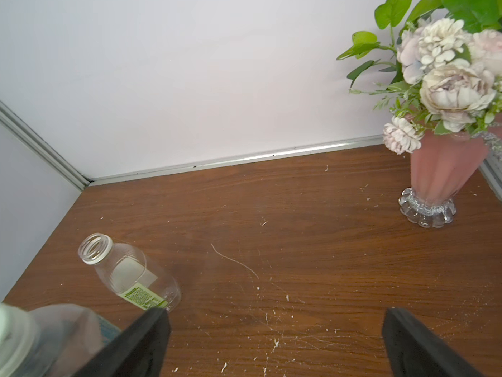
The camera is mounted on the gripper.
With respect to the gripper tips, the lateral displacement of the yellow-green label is 21 cm left.
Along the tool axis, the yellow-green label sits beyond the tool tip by 22 cm.
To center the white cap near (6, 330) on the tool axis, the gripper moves 15 cm left and 4 cm down.
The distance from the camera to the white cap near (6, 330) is 14 cm.
